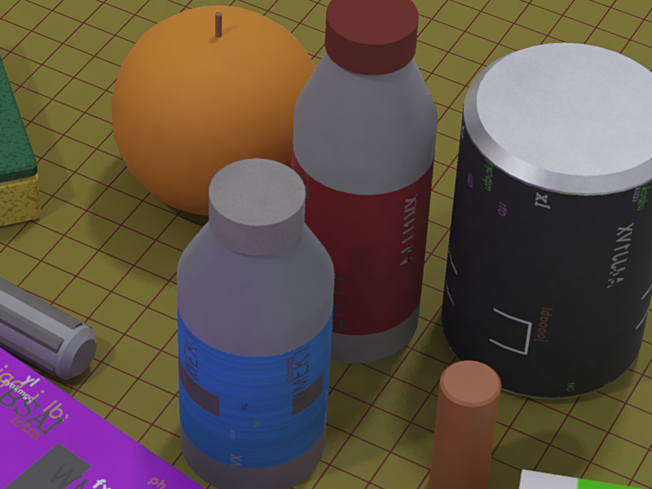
From where the camera sits, does the cylinder at pixel [464, 426] lie nearer than point [112, 248]? (Y/N) Y
How far does the bottle at pixel [368, 172] lie from the point of view of this shot? Reply in plain English. 72.3 cm or so.
Does the camera see point [430, 63] from a shorter distance than point [418, 76]? (Y/N) N
Estimate depth: the can at pixel [552, 220]. Reply in plain English. Somewhere near 71.4 cm.
Would you say point [420, 55] or point [454, 233] is farther from the camera? Reply in plain English. I think point [420, 55].
Quick one: depth of point [171, 310]? Reply in plain English. That's 80.6 cm.
What's the z-distance of point [552, 399] from the camera? Reply in plain English. About 78.2 cm.
